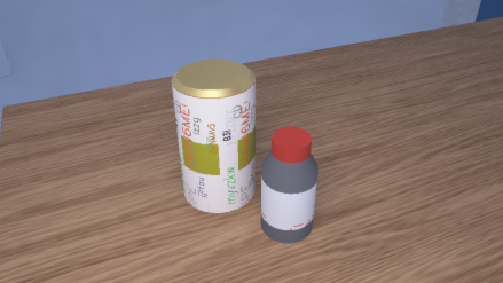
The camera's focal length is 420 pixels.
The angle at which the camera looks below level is 34 degrees.
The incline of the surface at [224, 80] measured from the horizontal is 0 degrees.
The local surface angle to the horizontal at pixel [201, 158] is 90 degrees.
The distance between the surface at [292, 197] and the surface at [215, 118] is 8.3 cm.
